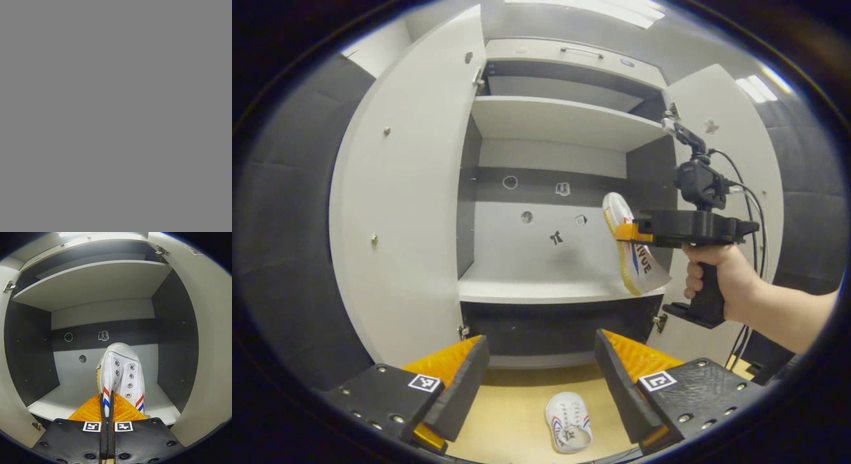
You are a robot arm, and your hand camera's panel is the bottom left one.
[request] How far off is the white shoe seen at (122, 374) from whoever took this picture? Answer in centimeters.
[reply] about 16.5 cm
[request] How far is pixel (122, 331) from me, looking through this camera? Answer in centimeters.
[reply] about 41.6 cm
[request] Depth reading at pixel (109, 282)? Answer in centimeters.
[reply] about 25.8 cm
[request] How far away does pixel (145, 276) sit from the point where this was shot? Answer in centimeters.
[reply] about 22.6 cm
